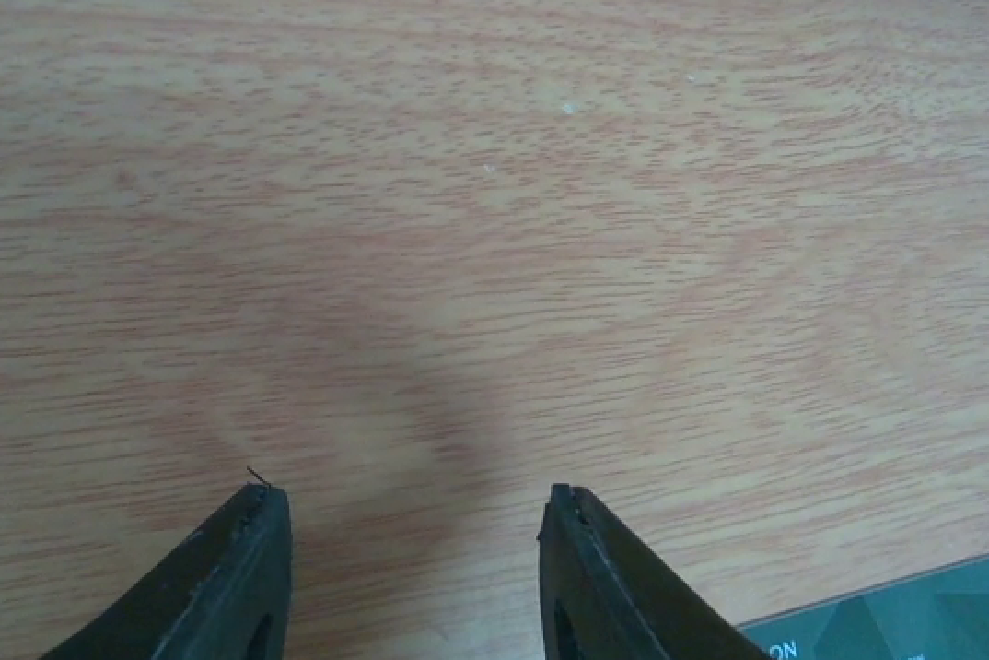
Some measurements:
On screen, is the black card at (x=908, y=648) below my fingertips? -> Yes.
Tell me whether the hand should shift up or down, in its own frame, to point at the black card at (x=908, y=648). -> Down.
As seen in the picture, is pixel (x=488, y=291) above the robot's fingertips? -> Yes.
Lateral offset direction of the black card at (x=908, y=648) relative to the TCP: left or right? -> Right.
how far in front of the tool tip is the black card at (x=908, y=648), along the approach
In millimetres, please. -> Roughly 16 millimetres.
